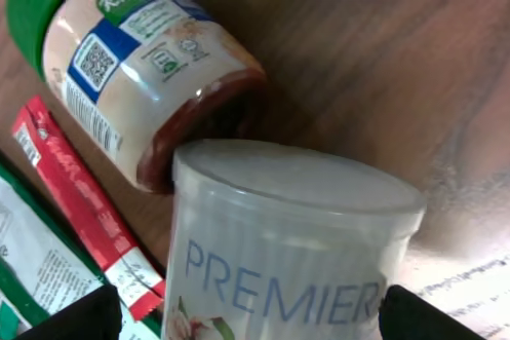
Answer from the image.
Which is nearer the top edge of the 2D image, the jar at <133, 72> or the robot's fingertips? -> The jar at <133, 72>.
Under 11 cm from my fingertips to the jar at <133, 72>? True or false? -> True.
